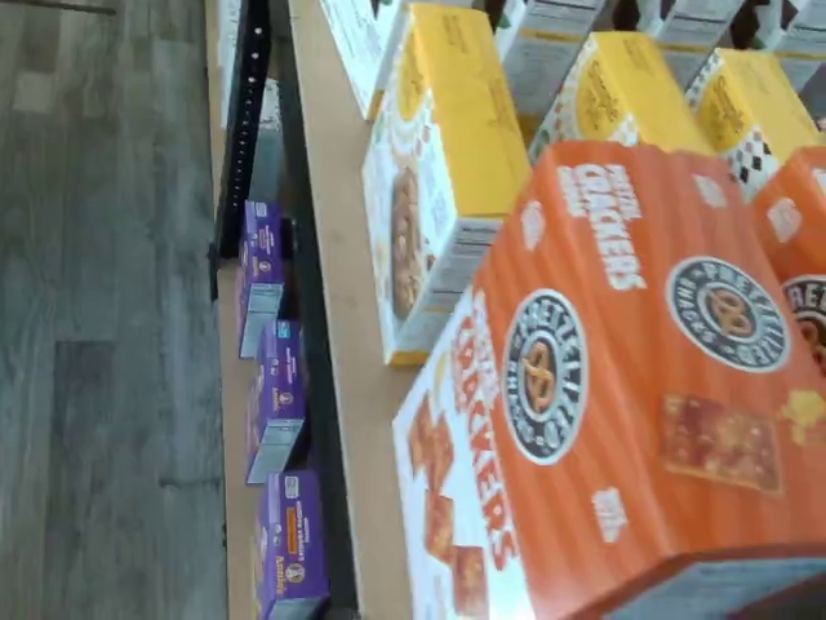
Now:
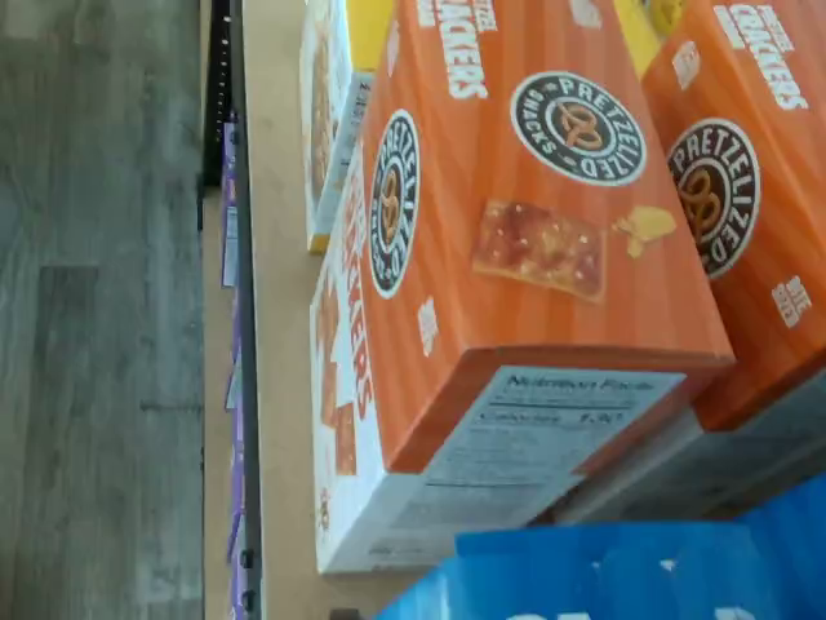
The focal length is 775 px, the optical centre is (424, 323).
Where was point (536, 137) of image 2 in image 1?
[695, 327]
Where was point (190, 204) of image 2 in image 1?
[203, 274]
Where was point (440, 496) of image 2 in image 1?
out of view
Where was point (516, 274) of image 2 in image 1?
[705, 473]
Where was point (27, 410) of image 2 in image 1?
[46, 489]
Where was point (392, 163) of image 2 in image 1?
[541, 336]
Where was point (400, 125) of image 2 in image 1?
[552, 304]
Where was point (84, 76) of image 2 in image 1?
[95, 149]
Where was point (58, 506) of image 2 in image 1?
[79, 588]
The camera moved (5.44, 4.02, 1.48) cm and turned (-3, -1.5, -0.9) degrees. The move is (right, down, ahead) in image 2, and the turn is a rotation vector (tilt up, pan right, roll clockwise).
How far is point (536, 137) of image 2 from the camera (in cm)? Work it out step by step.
Same point in image 1: (695, 327)
Lens distortion: small
With the camera's turn undone = (695, 327) rotated by (3, 1.5, 0.9) degrees = (718, 291)
Disparity in x = 718 - 536 = 182 px
Pixels from centre = 718 - 424 = 294 px
Depth = (focal length * move right - pixels from centre * move ahead) / disparity = (775 * 5.44 - 294 * 1.48) / 182 = (4216 - 435.12) / 182 = 3780.88 / 182 = 20.8 cm
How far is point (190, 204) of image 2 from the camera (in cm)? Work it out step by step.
Same point in image 1: (203, 274)
Lens distortion: small
With the camera's turn undone = (203, 274) rotated by (3, 1.5, 0.9) degrees = (225, 230)
Disparity in x = 225 - 190 = 35 px
Pixels from centre = 225 - 424 = -199 px
Depth = (focal length * move right - pixels from centre * move ahead) / disparity = (775 * 5.44 - (-199) * 1.48) / 35 = (4216 - (-294.52)) / 35 = 4510.52 / 35 = 128.9 cm
